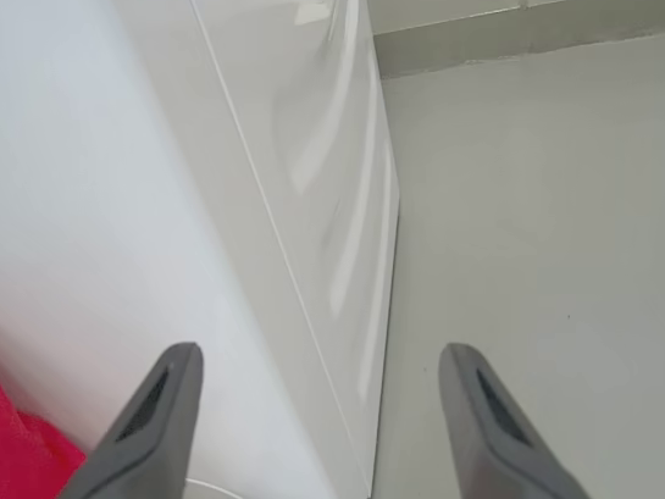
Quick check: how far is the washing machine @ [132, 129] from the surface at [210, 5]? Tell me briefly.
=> About 2.7 in, straight-line.
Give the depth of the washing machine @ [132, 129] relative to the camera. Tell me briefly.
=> About 7.9 in.
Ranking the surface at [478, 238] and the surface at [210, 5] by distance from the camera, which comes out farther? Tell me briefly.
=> The surface at [478, 238] is deeper.
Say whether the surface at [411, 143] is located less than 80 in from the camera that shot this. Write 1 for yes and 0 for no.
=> 1
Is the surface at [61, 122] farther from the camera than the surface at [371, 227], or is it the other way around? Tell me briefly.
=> The surface at [371, 227] is deeper.
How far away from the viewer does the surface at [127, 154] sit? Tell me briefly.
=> Roughly 8.1 in from the viewpoint.
